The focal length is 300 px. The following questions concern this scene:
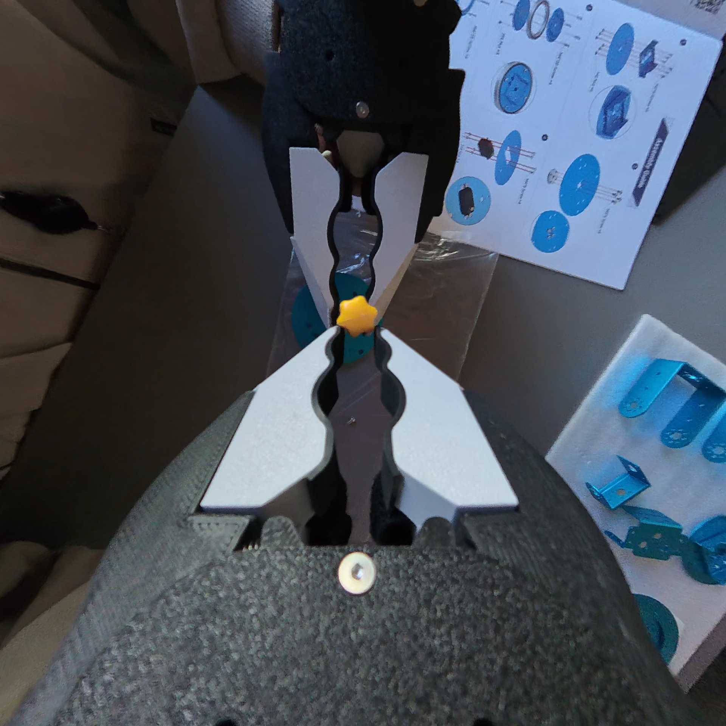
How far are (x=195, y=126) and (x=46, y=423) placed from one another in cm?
29.2

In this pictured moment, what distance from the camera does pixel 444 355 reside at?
0.286m

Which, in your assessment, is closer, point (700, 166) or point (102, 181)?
point (102, 181)

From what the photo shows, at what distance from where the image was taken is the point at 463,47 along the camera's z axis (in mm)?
247

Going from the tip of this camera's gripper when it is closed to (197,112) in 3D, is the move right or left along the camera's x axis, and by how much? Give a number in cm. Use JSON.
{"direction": "left", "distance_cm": 13.4}

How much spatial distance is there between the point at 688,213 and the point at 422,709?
41.4 centimetres

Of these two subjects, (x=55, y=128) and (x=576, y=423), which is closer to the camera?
(x=55, y=128)

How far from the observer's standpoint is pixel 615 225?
0.274 meters

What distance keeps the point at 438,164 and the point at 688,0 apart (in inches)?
12.09

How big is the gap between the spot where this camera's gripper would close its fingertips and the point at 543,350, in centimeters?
22.0

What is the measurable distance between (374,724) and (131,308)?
0.322 meters

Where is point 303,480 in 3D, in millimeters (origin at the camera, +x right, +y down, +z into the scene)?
(-13, 26, 68)

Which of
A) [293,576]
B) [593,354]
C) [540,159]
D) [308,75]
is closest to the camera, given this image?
[293,576]

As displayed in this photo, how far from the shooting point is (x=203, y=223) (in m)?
0.261

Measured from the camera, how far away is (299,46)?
12.8cm

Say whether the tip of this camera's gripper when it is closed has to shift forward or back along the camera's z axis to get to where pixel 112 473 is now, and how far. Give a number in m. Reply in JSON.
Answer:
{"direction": "forward", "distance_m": 0.134}

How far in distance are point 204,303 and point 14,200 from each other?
125 millimetres

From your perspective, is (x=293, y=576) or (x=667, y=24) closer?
(x=293, y=576)

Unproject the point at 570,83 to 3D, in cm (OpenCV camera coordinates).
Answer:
(17.3, -23.3, 25.4)

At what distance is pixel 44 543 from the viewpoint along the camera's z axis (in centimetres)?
29.2

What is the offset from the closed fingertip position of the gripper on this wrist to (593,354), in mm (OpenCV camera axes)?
(221, 7, 139)

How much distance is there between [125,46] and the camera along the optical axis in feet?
0.730

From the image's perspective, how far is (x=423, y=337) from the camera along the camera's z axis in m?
0.283

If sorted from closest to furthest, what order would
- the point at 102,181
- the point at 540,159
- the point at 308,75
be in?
the point at 308,75
the point at 102,181
the point at 540,159

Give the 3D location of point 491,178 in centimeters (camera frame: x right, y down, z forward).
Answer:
(11.2, -16.0, 26.5)

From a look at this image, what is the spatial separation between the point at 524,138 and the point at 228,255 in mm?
274

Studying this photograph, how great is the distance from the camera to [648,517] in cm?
29.3
